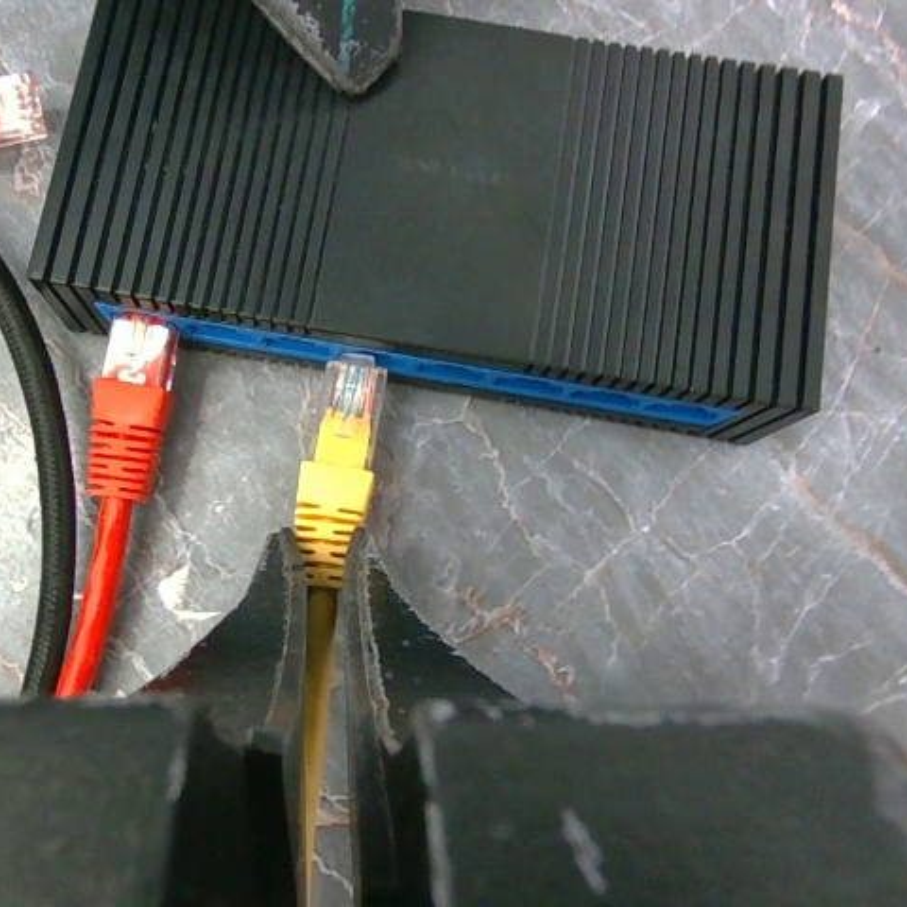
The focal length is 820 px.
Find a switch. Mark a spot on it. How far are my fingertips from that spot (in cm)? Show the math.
Where the fingertips would meet: pixel (331, 550), depth: about 14.9 cm
Switch: pixel (446, 189), depth: about 14.6 cm
Ahead = object depth - fingertip depth = 14.6 - 14.9 = -0.3 cm
Right of the fingertips: about 2.1 cm
Down from the fingertips: about -6.5 cm
Straight-line distance = sqrt(ahead^2 + right^2 + down^2) = sqrt((-0.3)^2 + 2.1^2 + (-6.5)^2) = 6.8 cm
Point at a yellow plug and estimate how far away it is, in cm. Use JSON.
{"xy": [339, 473], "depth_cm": 14.4}
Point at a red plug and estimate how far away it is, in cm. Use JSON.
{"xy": [131, 407], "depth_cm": 14.9}
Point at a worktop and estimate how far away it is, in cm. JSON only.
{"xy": [864, 662], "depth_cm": 15.8}
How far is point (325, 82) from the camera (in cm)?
14.9
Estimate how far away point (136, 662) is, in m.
0.157
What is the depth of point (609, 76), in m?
0.150
